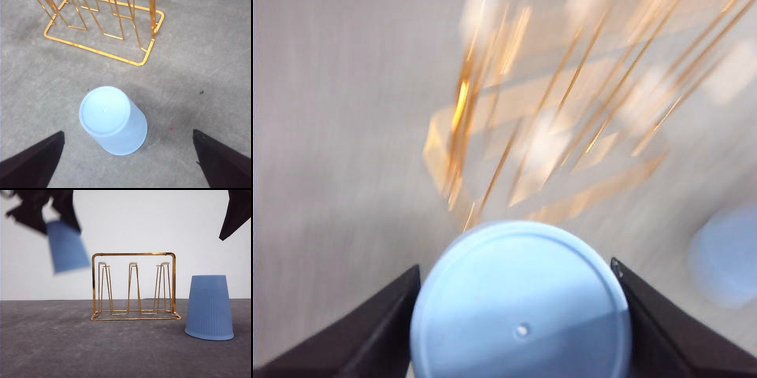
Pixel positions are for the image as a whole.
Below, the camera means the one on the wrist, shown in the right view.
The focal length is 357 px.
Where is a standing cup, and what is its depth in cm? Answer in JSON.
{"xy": [723, 255], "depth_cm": 36.3}
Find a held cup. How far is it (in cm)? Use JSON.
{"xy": [521, 304], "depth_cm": 9.5}
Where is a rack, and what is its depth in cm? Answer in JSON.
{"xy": [552, 133], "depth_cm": 42.0}
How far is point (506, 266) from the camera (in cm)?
9.6
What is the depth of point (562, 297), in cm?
9.6
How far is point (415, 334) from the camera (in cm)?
9.1
